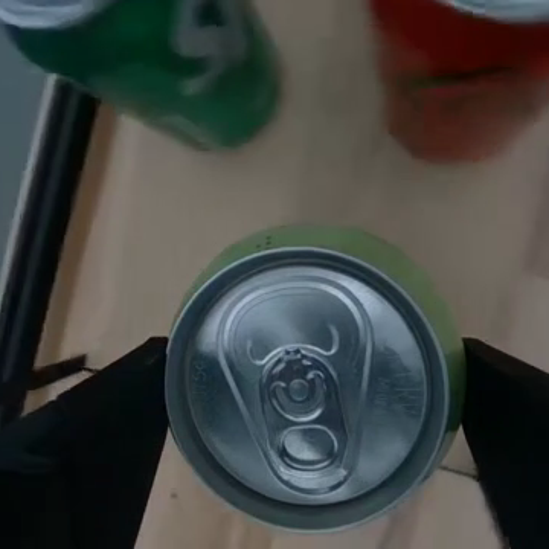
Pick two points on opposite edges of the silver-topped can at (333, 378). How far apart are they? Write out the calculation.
Actual size ≈ 5.6 cm
Edge pixels: (166, 378), (462, 378)
Size in the image = 462 - 166 = 296 px
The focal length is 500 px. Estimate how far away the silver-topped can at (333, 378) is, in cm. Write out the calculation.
Distance = focal length * actual size / size in the image = 500 * 5.6 / 296 = 9.5 cm
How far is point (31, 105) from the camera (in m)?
1.237
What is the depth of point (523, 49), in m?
0.104
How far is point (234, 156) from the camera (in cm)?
23.1
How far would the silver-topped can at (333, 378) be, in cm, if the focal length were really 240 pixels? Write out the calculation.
Distance = focal length * actual size / size in the image = 240 * 5.6 / 296 = 4.5 cm
